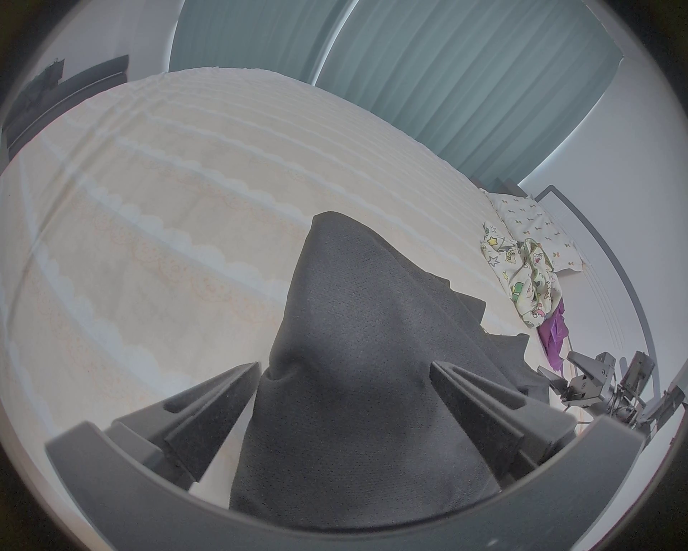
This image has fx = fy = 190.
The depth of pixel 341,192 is 21.1 cm.
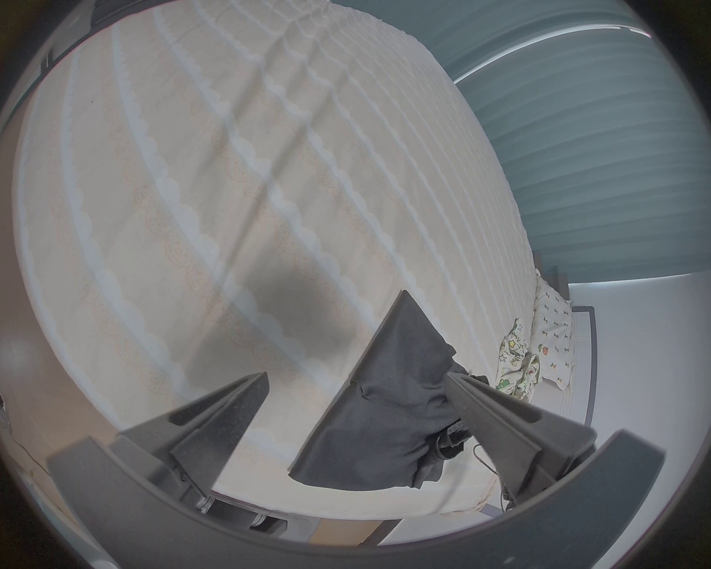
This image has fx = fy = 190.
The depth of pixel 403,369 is 19.7 cm.
